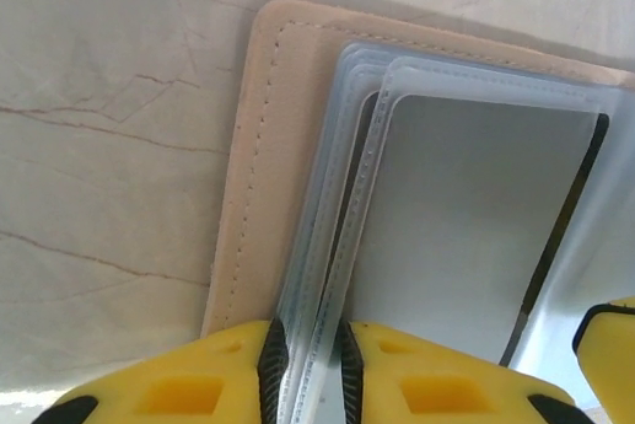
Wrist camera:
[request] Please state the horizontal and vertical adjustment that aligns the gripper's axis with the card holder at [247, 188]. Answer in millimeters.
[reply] 11 millimeters left, then 31 millimeters up
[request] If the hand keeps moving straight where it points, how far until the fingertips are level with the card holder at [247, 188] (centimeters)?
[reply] roughly 0.7 centimeters
